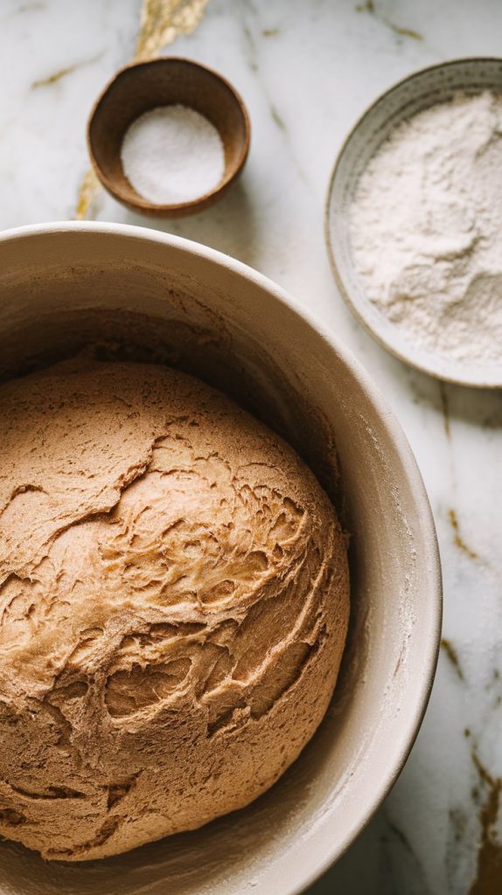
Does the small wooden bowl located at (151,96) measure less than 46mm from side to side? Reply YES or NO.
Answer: NO
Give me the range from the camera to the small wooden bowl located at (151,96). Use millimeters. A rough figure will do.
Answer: 440mm.
